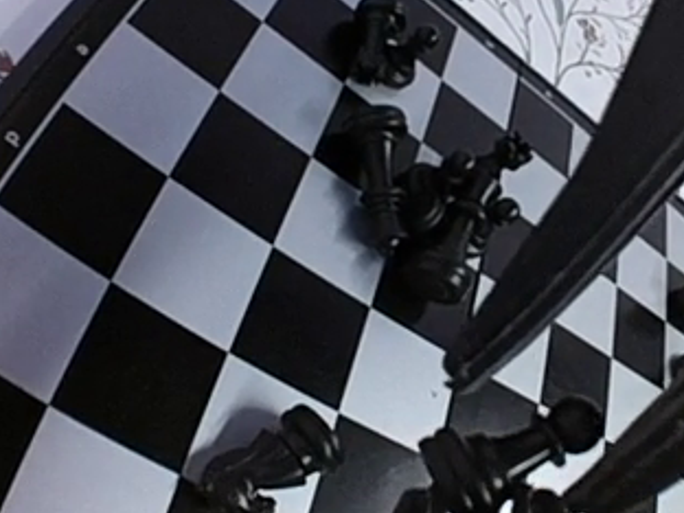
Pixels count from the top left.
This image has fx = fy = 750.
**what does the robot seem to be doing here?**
Picking up chess pieces

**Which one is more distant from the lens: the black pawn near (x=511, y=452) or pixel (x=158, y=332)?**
pixel (x=158, y=332)

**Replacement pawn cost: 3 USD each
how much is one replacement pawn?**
One replacement pawn costs 3 USD.

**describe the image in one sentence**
Several black chess pieces lie toppled or stand on a black and white checkered board, with dark gripper fingers reaching in from the right.

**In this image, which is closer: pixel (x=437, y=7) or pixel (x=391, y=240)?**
pixel (x=391, y=240)

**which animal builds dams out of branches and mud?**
The beaver

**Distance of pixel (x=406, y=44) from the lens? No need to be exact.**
0.22 metres

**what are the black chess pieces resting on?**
They are on a checkered chessboard.

